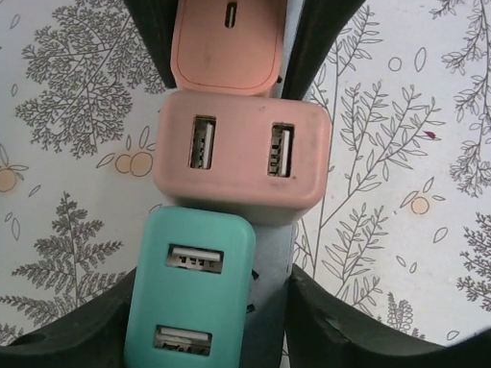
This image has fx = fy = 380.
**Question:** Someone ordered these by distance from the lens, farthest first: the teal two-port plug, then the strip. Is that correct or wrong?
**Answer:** wrong

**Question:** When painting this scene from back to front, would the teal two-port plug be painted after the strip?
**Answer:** yes

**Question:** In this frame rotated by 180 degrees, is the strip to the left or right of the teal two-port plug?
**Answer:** left

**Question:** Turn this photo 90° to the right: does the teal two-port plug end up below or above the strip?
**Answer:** above

